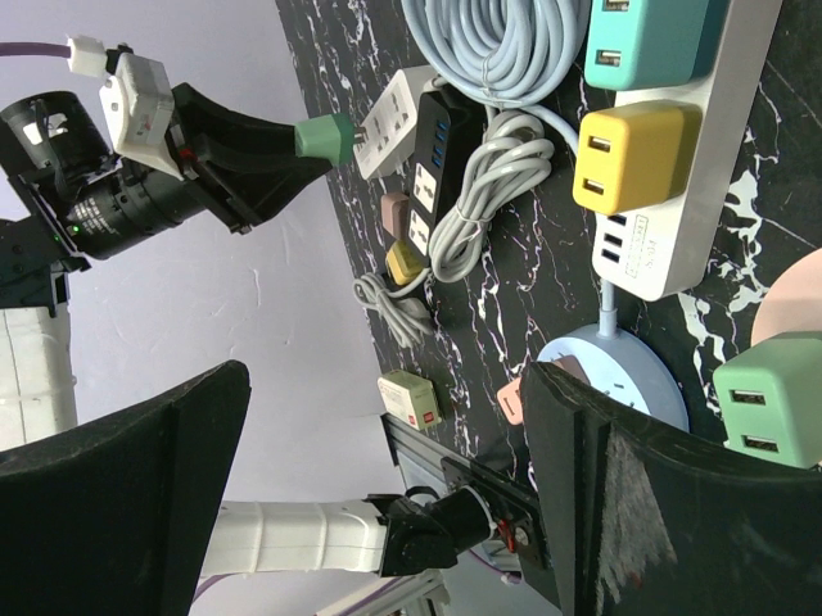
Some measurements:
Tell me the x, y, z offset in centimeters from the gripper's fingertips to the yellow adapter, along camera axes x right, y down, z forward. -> (9.4, -7.9, 4.8)
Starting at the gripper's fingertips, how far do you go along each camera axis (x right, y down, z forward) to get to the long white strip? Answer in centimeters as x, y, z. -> (13.8, -6.0, 8.6)
